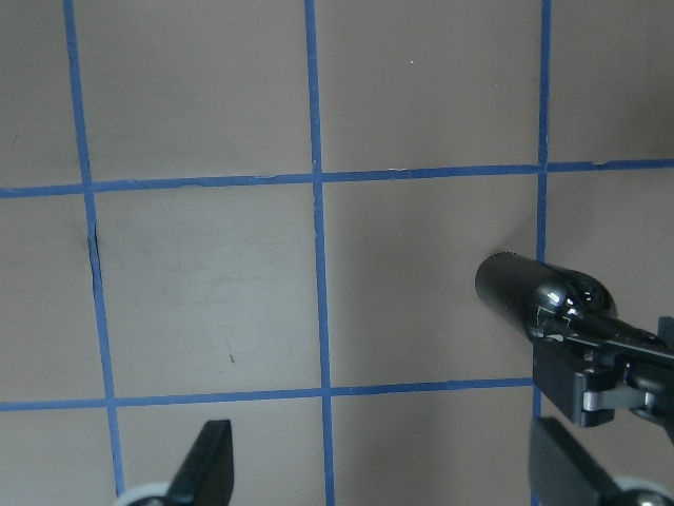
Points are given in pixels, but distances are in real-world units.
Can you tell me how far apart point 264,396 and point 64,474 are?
0.247m

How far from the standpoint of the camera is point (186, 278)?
52.6cm

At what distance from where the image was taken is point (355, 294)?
533mm

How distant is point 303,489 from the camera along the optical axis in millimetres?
563

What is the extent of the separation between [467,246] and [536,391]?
0.188 meters

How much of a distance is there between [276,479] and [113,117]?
1.424 feet

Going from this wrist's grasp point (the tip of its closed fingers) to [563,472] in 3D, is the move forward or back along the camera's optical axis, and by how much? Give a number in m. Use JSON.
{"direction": "back", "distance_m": 0.037}

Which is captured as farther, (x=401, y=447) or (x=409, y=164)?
(x=401, y=447)

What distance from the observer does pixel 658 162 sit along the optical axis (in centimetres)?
52.1

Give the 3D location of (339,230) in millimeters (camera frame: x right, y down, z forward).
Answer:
(-2, -23, 523)

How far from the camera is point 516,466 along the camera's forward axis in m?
0.565

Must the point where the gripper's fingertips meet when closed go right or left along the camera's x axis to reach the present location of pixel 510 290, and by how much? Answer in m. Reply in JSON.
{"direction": "right", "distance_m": 0.137}

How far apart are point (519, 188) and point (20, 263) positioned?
53.9cm

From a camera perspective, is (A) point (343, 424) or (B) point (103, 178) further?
(A) point (343, 424)

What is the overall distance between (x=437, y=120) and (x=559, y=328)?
0.824ft

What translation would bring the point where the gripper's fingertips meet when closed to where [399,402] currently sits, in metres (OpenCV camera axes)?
(0.054, 0.111, 0.390)

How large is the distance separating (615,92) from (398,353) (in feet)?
1.183

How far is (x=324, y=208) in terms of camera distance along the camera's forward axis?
20.43 inches

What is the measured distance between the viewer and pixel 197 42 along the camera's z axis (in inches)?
19.35

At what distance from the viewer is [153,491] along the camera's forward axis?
21.98 inches

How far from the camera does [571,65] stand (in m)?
0.504

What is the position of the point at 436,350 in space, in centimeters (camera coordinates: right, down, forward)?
(10.6, 11.0, 54.4)

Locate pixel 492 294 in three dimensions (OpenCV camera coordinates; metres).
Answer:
(0.145, 0.041, 0.470)

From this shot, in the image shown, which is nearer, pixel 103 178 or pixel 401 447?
pixel 103 178

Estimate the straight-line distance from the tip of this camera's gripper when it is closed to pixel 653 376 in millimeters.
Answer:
207
